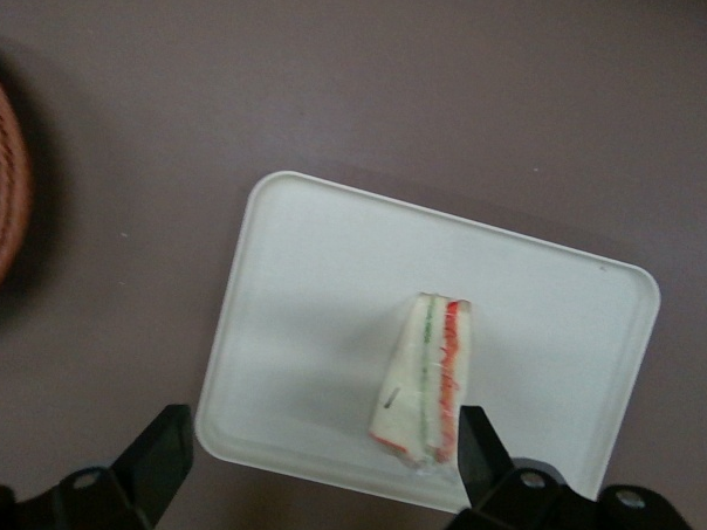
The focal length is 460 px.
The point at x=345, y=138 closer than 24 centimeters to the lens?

no

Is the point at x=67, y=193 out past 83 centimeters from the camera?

no

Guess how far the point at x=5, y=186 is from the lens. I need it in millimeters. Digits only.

344

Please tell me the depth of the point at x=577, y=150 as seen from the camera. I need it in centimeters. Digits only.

40.6

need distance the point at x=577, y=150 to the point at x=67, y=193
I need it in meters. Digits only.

0.454

